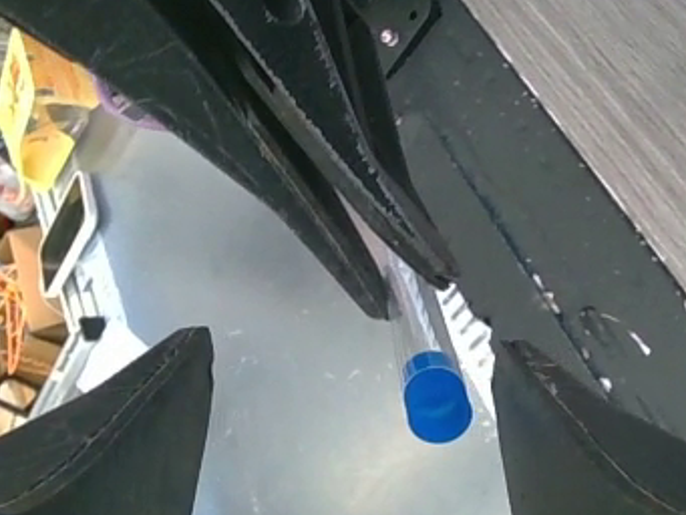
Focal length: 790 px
farther target (pixel (x=650, y=397), pixel (x=413, y=121)): Pixel (x=413, y=121)
depth of pixel (x=644, y=427): 0.092 m
larger camera distance pixel (x=186, y=501) or pixel (x=437, y=505): Pixel (x=437, y=505)
pixel (x=351, y=125) depth from viewpoint: 0.173 m
